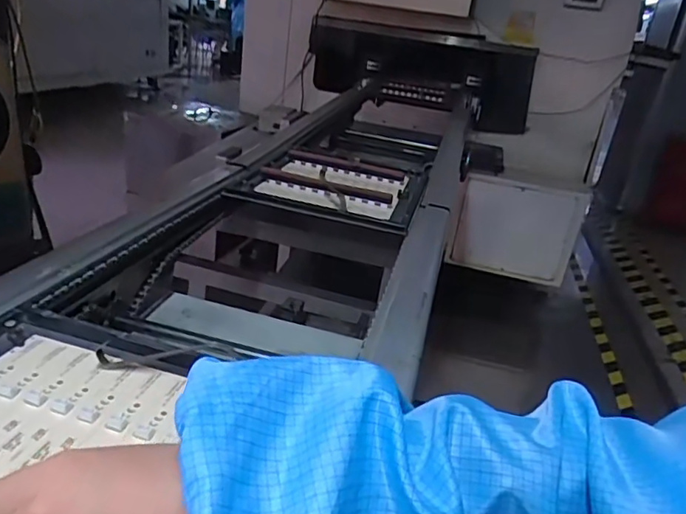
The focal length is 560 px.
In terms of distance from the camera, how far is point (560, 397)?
1.089 ft

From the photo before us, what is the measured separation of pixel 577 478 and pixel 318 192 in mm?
599

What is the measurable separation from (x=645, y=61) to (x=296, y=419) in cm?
174.3

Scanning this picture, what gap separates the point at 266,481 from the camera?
9.25 inches

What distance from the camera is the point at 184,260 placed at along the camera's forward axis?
3.659ft

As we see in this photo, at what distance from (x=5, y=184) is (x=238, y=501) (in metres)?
0.485

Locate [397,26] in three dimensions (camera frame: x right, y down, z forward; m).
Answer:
(0.159, -0.675, 1.628)

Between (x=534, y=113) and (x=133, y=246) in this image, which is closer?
(x=133, y=246)

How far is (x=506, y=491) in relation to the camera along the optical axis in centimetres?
26.1

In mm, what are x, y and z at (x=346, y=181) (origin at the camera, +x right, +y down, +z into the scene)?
(6, -127, 927)

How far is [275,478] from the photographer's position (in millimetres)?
238

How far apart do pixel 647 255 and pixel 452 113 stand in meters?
1.469

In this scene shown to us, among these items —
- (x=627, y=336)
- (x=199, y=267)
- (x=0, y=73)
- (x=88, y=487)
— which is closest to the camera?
(x=88, y=487)

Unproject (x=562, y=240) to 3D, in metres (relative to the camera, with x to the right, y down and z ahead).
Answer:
(0.719, -0.056, 1.832)

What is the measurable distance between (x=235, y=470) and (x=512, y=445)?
0.139m

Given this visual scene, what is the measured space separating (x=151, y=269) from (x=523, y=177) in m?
1.425

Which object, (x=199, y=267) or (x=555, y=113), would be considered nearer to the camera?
(x=199, y=267)

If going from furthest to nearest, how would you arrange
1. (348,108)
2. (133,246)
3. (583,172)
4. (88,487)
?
1. (583,172)
2. (348,108)
3. (133,246)
4. (88,487)

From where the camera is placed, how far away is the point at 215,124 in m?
1.736

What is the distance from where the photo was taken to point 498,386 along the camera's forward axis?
2.086 metres

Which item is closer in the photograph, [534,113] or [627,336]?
[534,113]

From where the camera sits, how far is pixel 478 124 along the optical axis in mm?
1742
